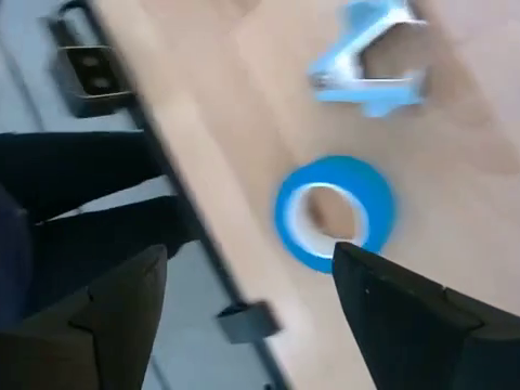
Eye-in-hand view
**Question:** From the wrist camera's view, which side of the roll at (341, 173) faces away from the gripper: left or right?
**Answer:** Right.

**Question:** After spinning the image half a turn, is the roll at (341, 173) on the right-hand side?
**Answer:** No.

